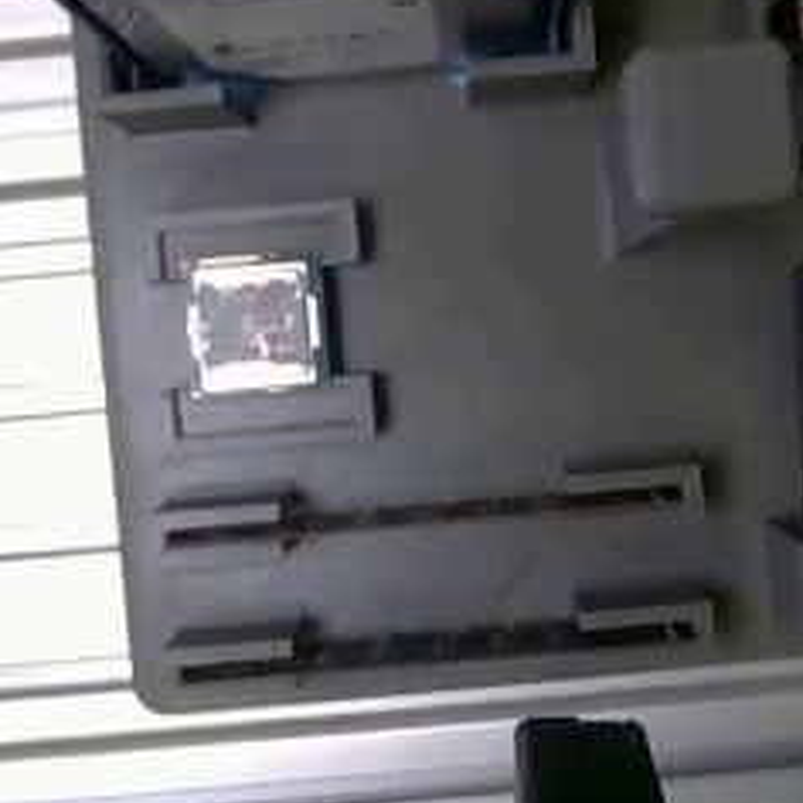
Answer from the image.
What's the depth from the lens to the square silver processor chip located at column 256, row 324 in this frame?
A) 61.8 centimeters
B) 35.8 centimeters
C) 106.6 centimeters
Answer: B)
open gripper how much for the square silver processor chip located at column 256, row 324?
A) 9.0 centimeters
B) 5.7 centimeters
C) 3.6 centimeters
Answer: C)
